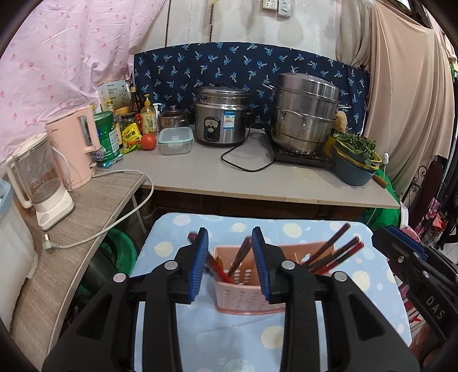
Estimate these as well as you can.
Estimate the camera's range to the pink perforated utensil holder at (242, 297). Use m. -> Along the camera's viewing axis, the pink perforated utensil holder at (242, 297) is 0.214 m out.
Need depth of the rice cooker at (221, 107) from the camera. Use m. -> The rice cooker at (221, 107) sits 0.663 m from the camera.
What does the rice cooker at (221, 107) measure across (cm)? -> Side to side, the width of the rice cooker at (221, 107) is about 22.5 cm.
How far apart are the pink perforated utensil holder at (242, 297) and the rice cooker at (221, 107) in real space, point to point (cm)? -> A straight line from the pink perforated utensil holder at (242, 297) to the rice cooker at (221, 107) would be 65.5 cm long.
